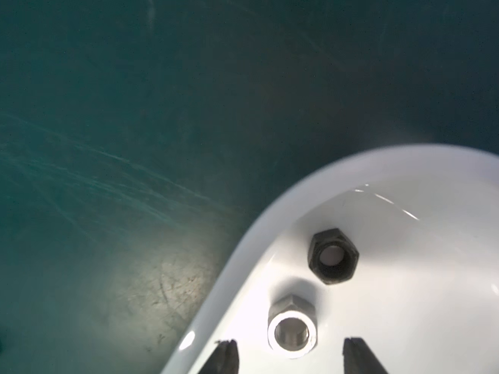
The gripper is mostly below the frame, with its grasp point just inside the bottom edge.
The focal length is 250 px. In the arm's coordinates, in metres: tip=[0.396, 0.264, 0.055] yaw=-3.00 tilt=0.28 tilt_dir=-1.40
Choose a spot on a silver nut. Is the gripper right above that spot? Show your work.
Silver nut: pixel (291, 331)
Spot straight below the gripper: (294, 323)
Offset right in the image ≈ -0.002 m
Offset up in the image ≈ -0.004 m
Image right, in the arm's axes = (cos(yaw), sin(yaw)) = (cos(-3.00), sin(-3.00)) = (-0.990, -0.141)
Image up, in the arm's axes = (-sin(yaw), cos(yaw)) = (0.141, -0.990)
Move = offset right × image right + offset up × image up = -0.002 × (-0.990, -0.141) + (-0.004) × (0.141, -0.990) = (0.001, 0.004) m
Goal = tip + move = (0.396, 0.264) + (0.001, 0.004) = (0.397, 0.268) m
Distance to move = √(0.001² + 0.004²) = 0.004 m
Lined up (within 0.02 m)? 0.004 < 0.02, so yes
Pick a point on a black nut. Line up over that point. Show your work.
Black nut: pixel (334, 257)
Spot straight below the gripper: (294, 323)
Offset right in the image ≈ 0.018 m
Offset up in the image ≈ 0.031 m
Image right, in the arm's axes = (cos(yaw), sin(yaw)) = (cos(-3.00), sin(-3.00)) = (-0.990, -0.141)
Image up, in the arm's axes = (-sin(yaw), cos(yaw)) = (0.141, -0.990)
Move = offset right × image right + offset up × image up = 0.018 × (-0.990, -0.141) + 0.031 × (0.141, -0.990) = (-0.013, -0.033) m
Goal = tip + move = (0.396, 0.264) + (-0.013, -0.033) = (0.383, 0.231) m
Distance to move = √((-0.013)² + (-0.033)²) = 0.035 m
Already lined up (within 0.02 m)? 0.035 ≥ 0.02, so no
